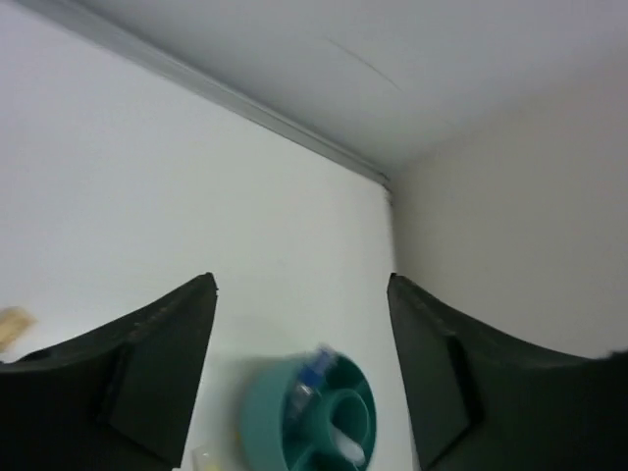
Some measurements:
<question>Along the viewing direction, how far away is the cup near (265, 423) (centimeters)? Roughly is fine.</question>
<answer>roughly 40 cm</answer>
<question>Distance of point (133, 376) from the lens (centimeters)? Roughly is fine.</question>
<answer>roughly 9 cm</answer>
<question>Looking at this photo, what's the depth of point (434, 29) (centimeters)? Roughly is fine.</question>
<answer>roughly 53 cm</answer>
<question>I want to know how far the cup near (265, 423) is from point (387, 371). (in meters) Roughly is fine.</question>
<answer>roughly 0.30 m</answer>
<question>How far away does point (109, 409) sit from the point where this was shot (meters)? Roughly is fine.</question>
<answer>roughly 0.08 m</answer>
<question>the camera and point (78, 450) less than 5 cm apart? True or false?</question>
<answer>false</answer>
